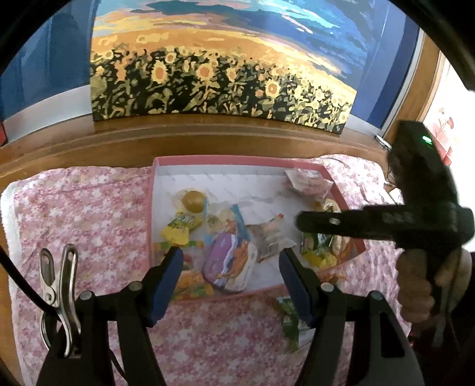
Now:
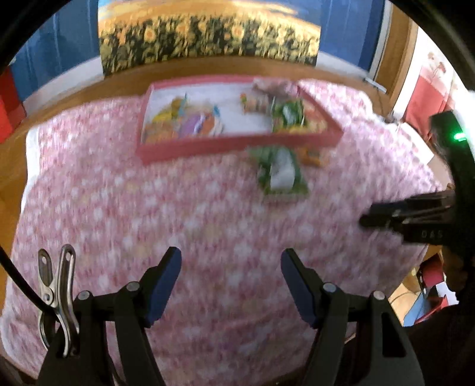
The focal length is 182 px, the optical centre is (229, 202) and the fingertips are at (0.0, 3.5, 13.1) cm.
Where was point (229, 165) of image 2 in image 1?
[256, 311]
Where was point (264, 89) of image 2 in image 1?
[298, 192]
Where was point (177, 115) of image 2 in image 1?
[197, 233]
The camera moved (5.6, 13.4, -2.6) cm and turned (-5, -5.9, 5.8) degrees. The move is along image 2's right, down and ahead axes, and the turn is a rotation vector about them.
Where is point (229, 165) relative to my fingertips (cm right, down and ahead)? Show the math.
In image 1: (256, 311)
Lens distortion: too large to triangulate
Estimated depth ≈ 19.3 cm
Right of the camera = (x - centre x) × depth / focal length = (229 - 229) × 19.3 / 182 = 0.0 cm
Down from the camera = (y - centre y) × depth / focal length = (165 - 202) × 19.3 / 182 = -3.9 cm
Offset = (right, down, depth) - fingertips = (0.0, -3.9, 19.3) - (0.0, 3.5, 13.1) = (0.0, -7.4, 6.2) cm
Is that point where the fingertips would close? no
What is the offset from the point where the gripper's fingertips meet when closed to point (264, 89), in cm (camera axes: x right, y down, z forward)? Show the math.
In image 1: (298, 192)
Lens distortion: too large to triangulate
Estimated depth ≈ 24.6 cm
Right of the camera ≈ 5.6 cm
Down from the camera ≈ -17.9 cm
Offset = (right, down, depth) - fingertips = (5.6, -17.9, 24.6) - (0.0, 3.5, 13.1) = (5.6, -21.4, 11.5) cm
Is that point where the fingertips would close? no
